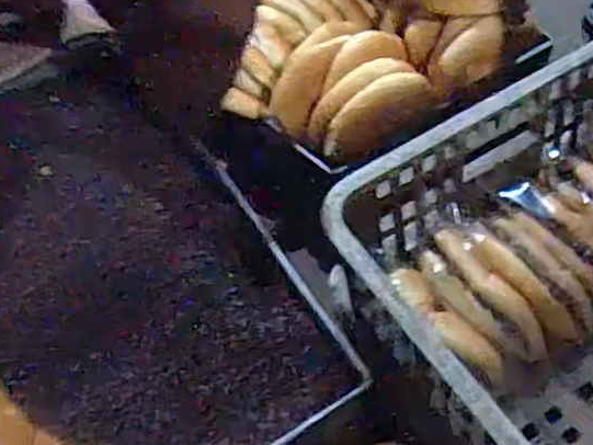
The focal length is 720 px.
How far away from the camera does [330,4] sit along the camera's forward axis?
2.927 feet

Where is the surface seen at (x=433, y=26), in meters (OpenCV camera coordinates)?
(0.162, -0.232, 0.851)

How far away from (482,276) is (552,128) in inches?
7.93

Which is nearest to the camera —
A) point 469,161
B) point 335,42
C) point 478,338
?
point 478,338

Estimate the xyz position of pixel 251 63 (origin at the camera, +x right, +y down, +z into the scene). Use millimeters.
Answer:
(-51, -184, 838)

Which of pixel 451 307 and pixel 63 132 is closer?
pixel 451 307

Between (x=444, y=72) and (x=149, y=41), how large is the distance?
0.328 m

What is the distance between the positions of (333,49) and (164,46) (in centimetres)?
18.3

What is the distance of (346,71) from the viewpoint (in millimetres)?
803

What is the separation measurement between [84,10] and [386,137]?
1.113 ft

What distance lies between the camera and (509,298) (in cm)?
59.6

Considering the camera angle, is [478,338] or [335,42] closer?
[478,338]

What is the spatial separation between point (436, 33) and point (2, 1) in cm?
46.9

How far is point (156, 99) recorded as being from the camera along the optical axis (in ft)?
2.486

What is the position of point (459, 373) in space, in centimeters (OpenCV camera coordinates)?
(11.2, 10.3, 49.1)

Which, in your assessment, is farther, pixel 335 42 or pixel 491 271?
pixel 335 42

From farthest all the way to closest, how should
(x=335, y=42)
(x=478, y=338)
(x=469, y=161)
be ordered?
(x=335, y=42), (x=469, y=161), (x=478, y=338)

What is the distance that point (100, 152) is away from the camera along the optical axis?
2.347 ft

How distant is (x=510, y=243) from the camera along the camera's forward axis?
0.613 m

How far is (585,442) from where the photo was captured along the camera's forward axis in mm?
581

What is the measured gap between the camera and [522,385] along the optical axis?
1.943 feet

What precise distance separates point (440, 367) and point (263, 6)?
1.831 feet

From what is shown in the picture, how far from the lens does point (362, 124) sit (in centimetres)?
79.8
